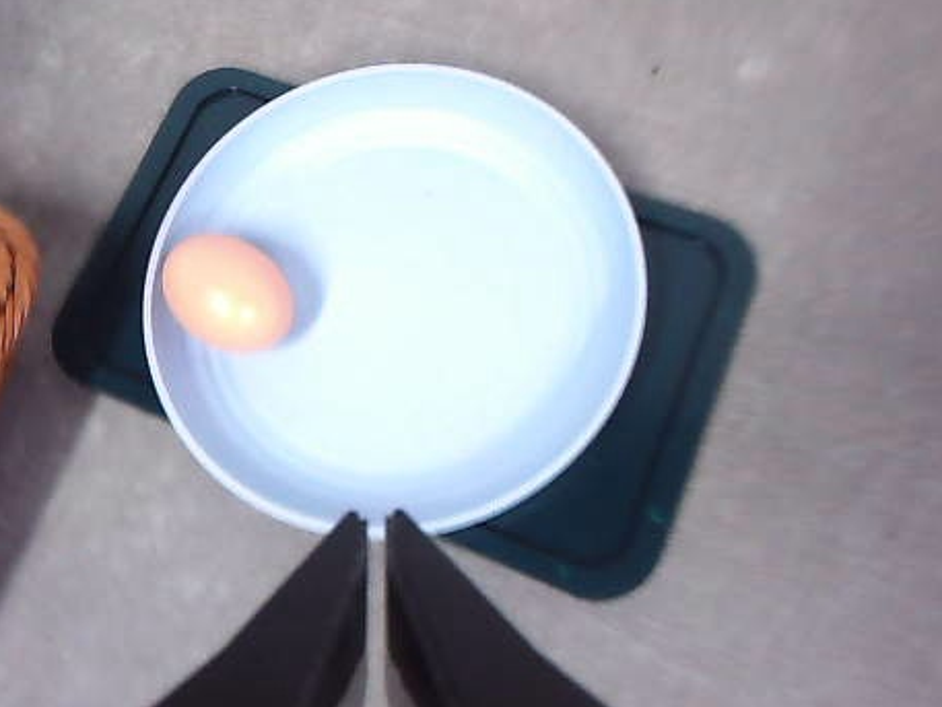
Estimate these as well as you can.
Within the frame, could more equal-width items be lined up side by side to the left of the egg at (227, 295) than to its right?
no
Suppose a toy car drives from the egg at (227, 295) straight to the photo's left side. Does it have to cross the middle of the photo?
no
